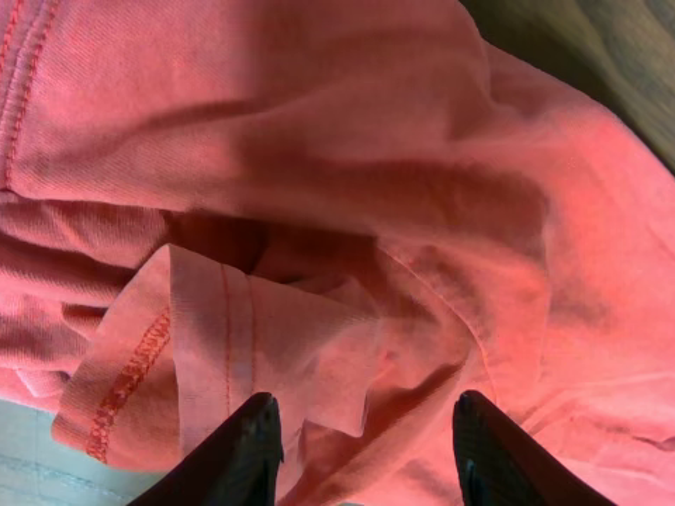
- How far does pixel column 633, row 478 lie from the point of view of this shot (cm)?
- approximately 25.2 centimetres
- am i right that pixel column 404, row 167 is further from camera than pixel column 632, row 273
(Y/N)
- N
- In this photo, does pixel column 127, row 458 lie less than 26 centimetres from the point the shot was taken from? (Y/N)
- Y
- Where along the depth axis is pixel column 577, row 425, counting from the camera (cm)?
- approximately 22.6 centimetres
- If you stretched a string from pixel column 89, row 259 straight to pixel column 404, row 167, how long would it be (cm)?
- approximately 10.2 centimetres
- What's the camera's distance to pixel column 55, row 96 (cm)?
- approximately 12.2 centimetres
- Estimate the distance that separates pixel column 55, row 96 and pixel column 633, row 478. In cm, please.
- approximately 32.7 centimetres
